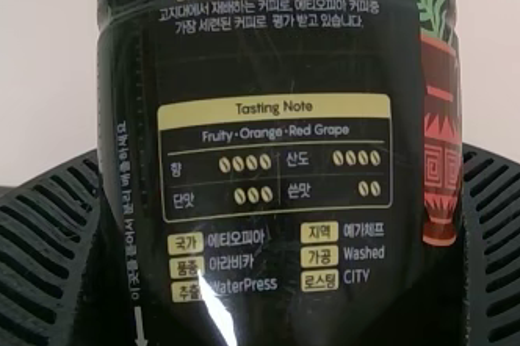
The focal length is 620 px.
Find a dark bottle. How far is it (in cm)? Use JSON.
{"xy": [282, 132], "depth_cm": 8.4}
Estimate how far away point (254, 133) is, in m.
0.084
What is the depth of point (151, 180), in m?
0.086
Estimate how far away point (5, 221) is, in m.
0.094
